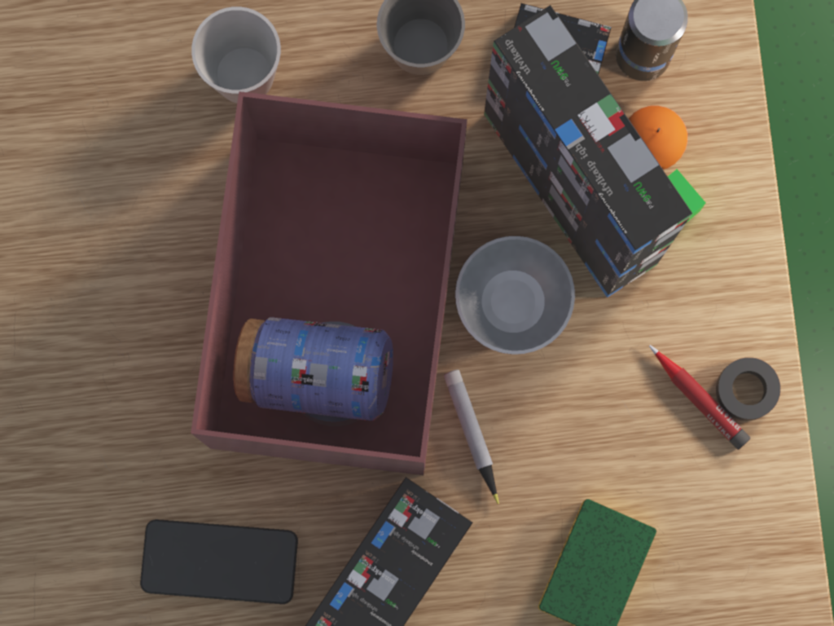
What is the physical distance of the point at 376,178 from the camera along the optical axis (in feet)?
6.514

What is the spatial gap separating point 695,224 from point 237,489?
496mm

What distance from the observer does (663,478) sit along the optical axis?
1949mm

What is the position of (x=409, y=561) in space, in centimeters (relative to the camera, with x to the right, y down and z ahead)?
(-0.7, 22.1, 186.9)

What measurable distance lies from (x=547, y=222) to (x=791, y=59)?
2.671 ft

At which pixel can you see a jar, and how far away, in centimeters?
(313,368), 182.5 centimeters

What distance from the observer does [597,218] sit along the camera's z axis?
70.24 inches

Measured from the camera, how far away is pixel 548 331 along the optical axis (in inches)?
76.67

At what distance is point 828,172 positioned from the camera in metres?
2.656

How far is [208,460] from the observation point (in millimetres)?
1951

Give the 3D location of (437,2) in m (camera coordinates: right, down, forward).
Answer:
(0.019, -0.290, 1.964)

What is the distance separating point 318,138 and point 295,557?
0.388 metres

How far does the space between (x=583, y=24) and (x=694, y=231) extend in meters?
0.221

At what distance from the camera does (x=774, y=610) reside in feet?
6.337

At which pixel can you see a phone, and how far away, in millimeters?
(219, 562), 1930 millimeters

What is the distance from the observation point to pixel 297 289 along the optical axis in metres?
1.971
